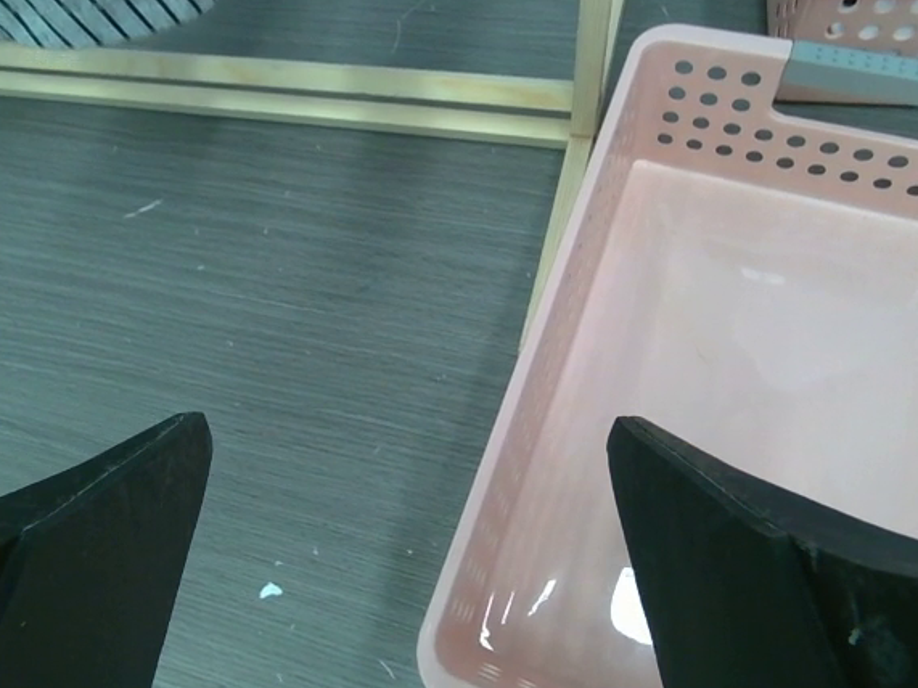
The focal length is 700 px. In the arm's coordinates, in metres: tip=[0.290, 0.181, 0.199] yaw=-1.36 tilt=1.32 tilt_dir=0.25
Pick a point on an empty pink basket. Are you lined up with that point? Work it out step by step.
Empty pink basket: pixel (743, 132)
Where the gripper would land, going straight down: (457, 524)
Gap right in the image ≈ 0.141 m
Gap up in the image ≈ 0.190 m
Image right, in the arm's axes = (cos(yaw), sin(yaw)) = (cos(-1.36), sin(-1.36)) = (0.209, -0.978)
Image up, in the arm's axes = (-sin(yaw), cos(yaw)) = (0.978, 0.209)
Move = gap right × image right + gap up × image up = 0.141 × (0.209, -0.978) + 0.190 × (0.978, 0.209) = (0.215, -0.098) m
Target = tip + move = (0.290, 0.181) + (0.215, -0.098) = (0.505, 0.083) m
Length of the move = √(0.215² + (-0.098)²) = 0.236 m
Lined up (within 0.02 m)? 0.236 ≥ 0.02, so no
